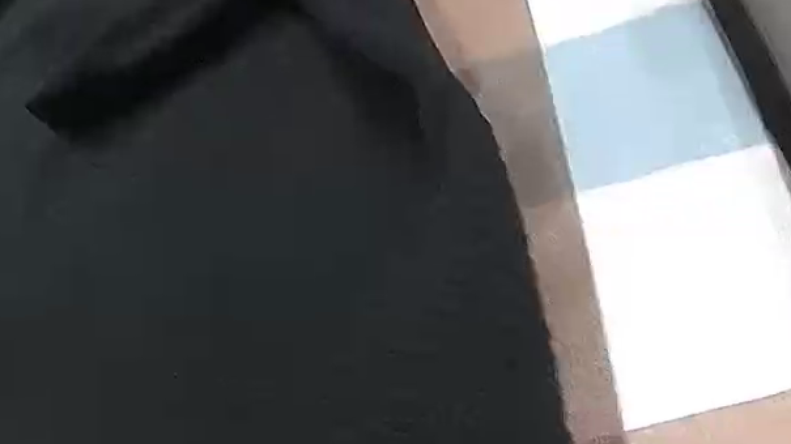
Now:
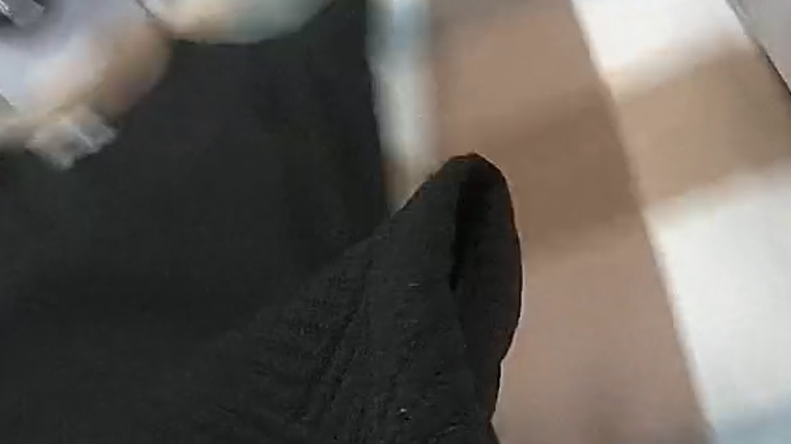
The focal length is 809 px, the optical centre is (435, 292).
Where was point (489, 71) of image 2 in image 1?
out of view
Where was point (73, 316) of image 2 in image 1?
[71, 48]
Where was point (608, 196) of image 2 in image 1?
out of view
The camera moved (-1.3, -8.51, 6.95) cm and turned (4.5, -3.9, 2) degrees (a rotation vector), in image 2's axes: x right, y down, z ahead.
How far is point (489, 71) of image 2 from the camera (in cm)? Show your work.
Match in image 1: out of view, so can't triangulate
Depth by eye ≈ 27.4 cm
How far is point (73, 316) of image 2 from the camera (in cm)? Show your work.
Match in image 1: (71, 48)
Lens distortion: too large to triangulate
Depth by eye ≈ 26.6 cm
